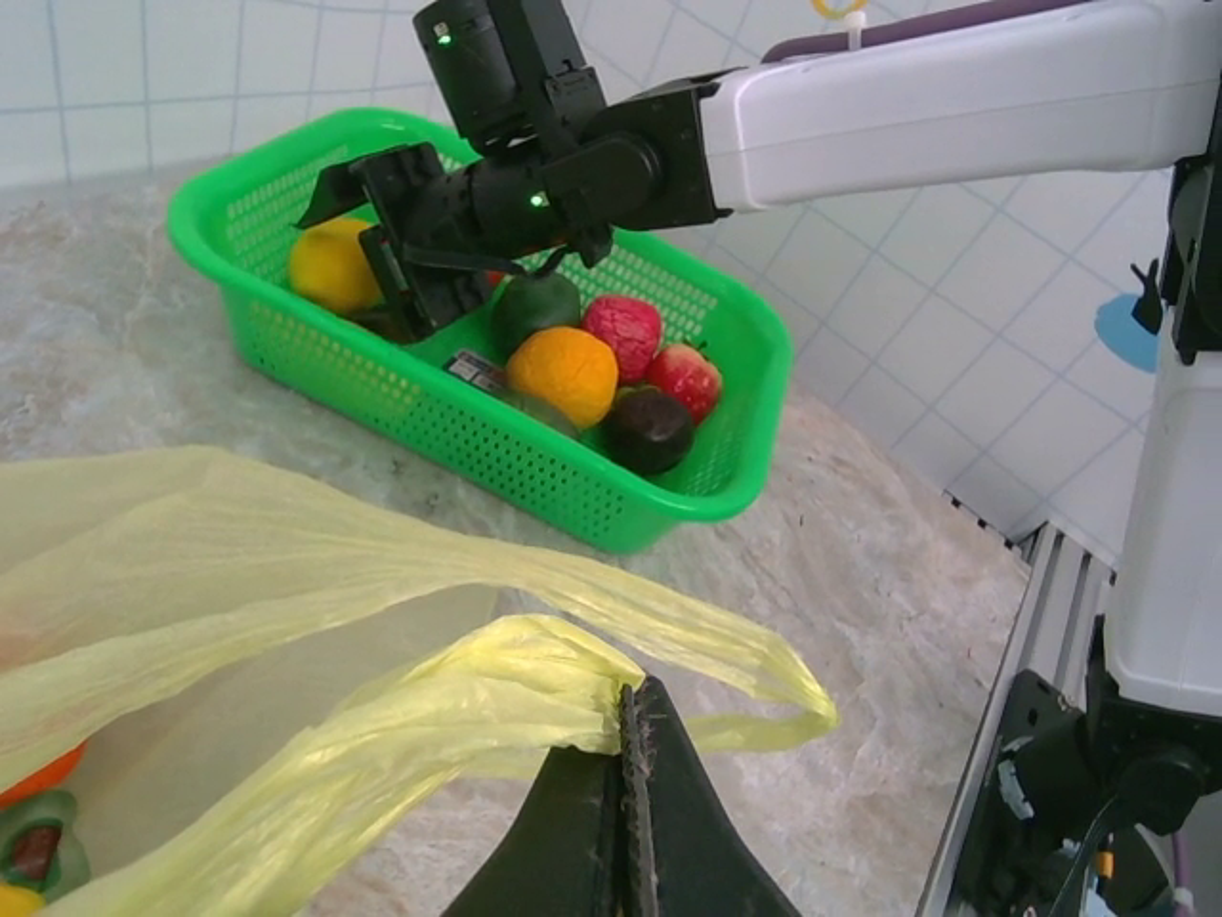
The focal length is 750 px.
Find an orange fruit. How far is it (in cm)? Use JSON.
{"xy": [562, 363], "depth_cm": 48.7}
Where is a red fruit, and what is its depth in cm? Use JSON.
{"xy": [625, 323], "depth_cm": 55.7}
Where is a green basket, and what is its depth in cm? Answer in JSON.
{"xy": [235, 211], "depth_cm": 45.5}
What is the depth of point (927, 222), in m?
0.67
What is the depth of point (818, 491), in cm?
61.1
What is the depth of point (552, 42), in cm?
35.4
